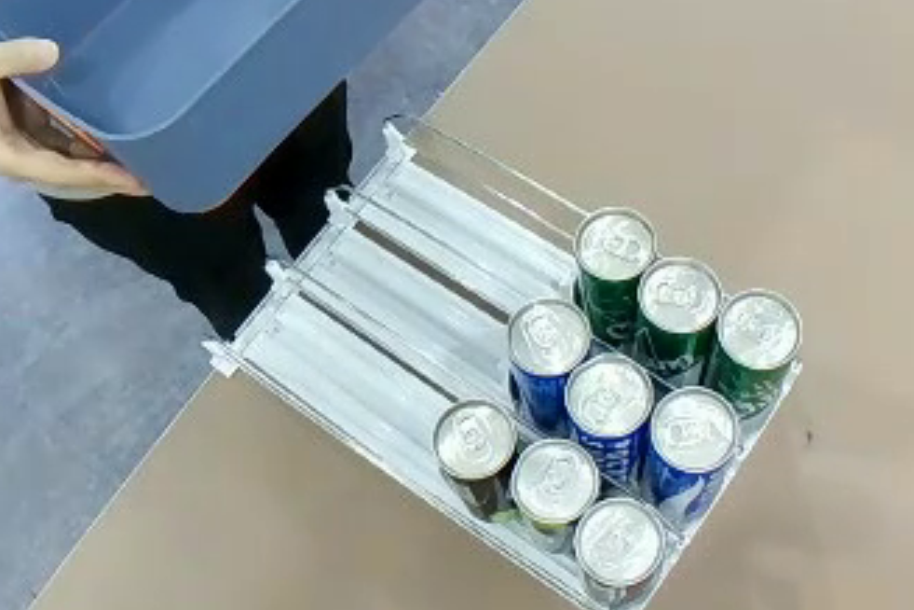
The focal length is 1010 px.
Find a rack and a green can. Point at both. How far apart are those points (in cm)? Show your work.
Rack: at (378, 328), depth ≈ 77.4 cm
Green can: at (758, 325), depth ≈ 58.4 cm
Gap across the image ≈ 24.0 cm
Depth gap = 77.4 - 58.4 = 19.0 cm
Straight-line distance = √(gap across the image² + depth gap²) = √(24.0² + 19.0²) = 30.6 cm
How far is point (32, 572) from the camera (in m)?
1.70
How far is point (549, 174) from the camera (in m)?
0.81
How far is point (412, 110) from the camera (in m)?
1.96
